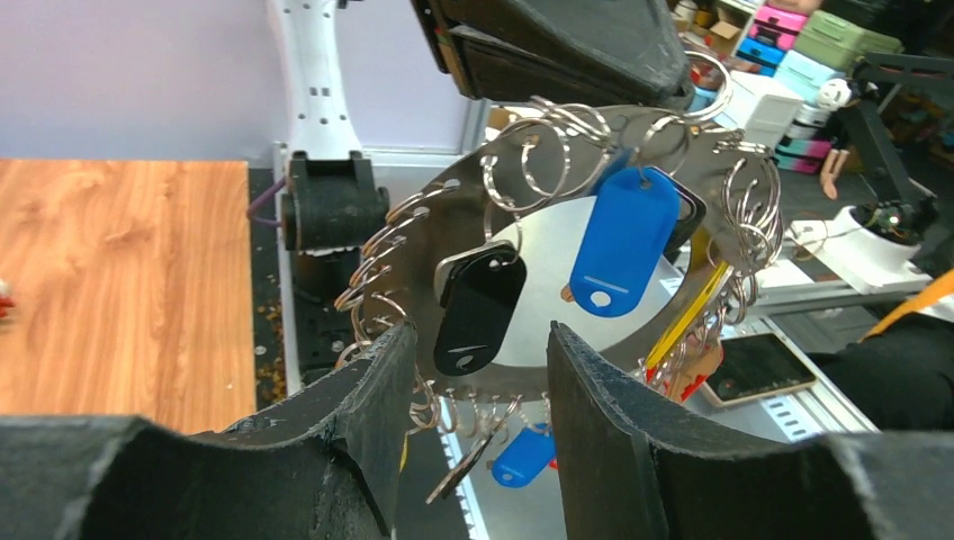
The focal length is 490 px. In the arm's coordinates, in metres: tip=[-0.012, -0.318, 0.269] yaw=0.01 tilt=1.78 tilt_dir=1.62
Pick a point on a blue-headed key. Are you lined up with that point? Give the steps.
Blue-headed key: at (633, 216)
Spot straight below the gripper: (481, 331)
Offset right in the picture: about 0.031 m
Offset up in the picture: about 0.003 m
Picture right, in the arm's axes = (cos(yaw), sin(yaw)) = (cos(0.01), sin(0.01)) = (1.000, 0.010)
Picture up, in the arm's axes = (-sin(yaw), cos(yaw)) = (-0.010, 1.000)
Move = offset right * picture right + offset up * picture up = 0.031 * (1.000, 0.010) + 0.003 * (-0.010, 1.000) = (0.031, 0.003) m
New position = tip + move = (-0.012, -0.318) + (0.031, 0.003) = (0.019, -0.315) m
Length of the move = sqrt(0.031^2 + 0.003^2) = 0.031 m
Lined up (within 0.02 m)? 0.031 >= 0.02, so no
